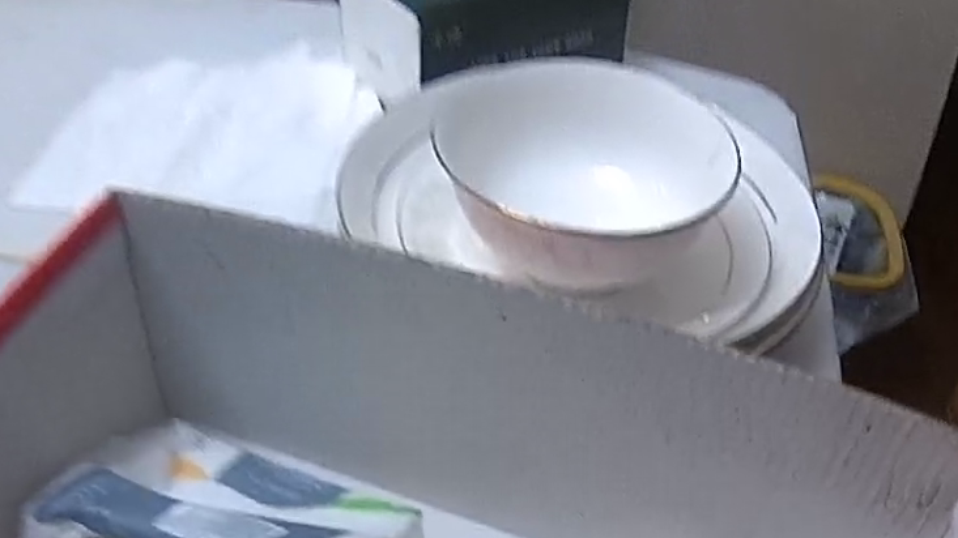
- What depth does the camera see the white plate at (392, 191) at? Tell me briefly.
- Roughly 41.1 centimetres from the viewpoint.
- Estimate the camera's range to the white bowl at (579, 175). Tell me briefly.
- Maybe 37.3 centimetres.
